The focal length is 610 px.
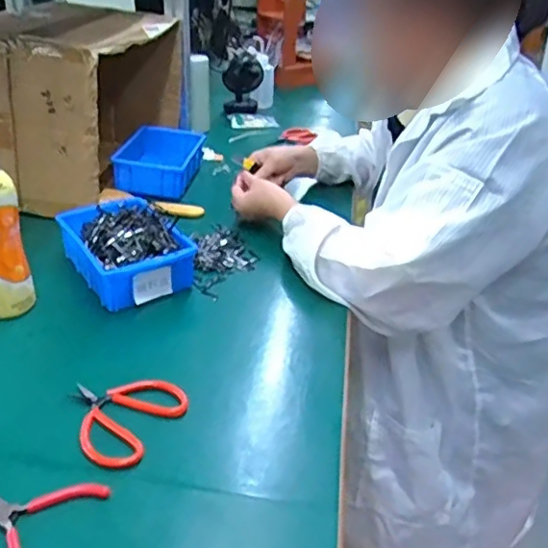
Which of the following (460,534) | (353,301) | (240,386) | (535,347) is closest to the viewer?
(240,386)

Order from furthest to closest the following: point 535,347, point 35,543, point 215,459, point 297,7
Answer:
point 297,7 > point 535,347 > point 215,459 > point 35,543

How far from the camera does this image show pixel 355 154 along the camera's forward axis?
1.16 meters

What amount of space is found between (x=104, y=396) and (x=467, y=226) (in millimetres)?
446

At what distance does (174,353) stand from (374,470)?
1.324ft

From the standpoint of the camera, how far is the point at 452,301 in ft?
2.64

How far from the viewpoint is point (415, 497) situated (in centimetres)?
93.8

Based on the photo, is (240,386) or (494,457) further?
(494,457)

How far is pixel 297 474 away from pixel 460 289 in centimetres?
34.0

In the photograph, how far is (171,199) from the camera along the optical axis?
1102 millimetres

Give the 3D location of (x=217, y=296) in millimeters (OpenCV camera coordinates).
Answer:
(-77, 30, 830)

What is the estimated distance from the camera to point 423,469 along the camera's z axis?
3.015 ft

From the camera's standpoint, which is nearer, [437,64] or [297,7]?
[437,64]

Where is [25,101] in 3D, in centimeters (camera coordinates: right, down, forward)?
(-39.2, -27.2, 92.4)

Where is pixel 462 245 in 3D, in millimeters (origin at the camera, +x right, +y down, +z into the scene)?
(222, -35, 735)

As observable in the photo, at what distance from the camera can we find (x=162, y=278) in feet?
2.62

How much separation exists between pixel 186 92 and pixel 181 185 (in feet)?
1.16

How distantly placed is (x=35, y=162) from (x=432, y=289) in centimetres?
65.1

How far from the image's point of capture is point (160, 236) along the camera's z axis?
2.655 ft

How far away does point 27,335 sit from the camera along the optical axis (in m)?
0.75

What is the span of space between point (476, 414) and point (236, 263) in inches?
16.34

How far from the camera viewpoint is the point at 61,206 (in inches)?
39.12

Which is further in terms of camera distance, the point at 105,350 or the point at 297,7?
the point at 297,7
